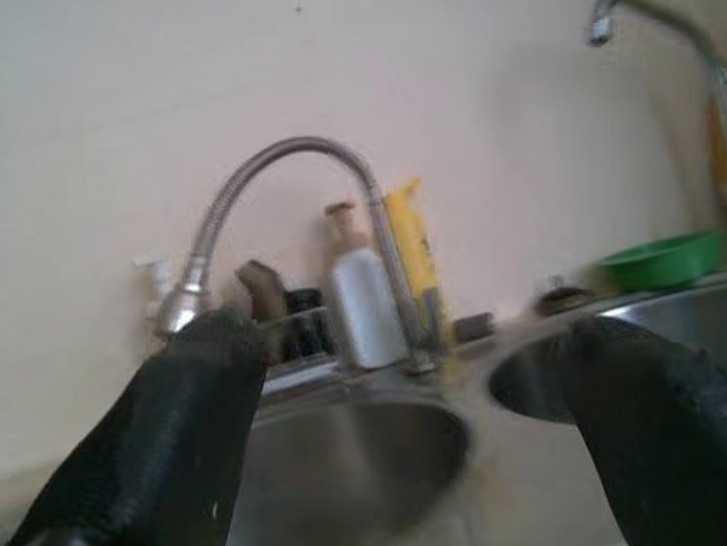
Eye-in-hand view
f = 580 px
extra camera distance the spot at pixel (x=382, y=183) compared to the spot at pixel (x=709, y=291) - 111 millimeters.
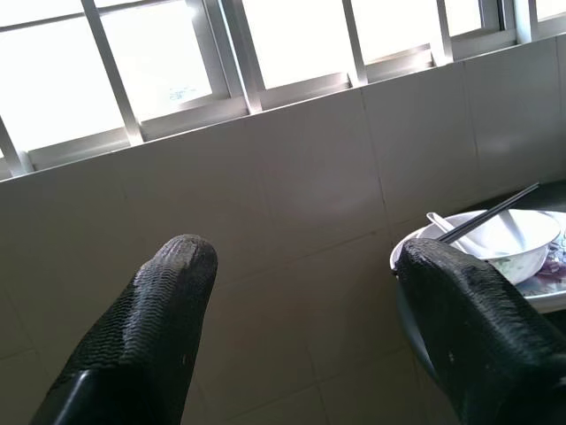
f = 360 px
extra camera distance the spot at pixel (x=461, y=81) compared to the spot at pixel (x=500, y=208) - 180 millimeters.
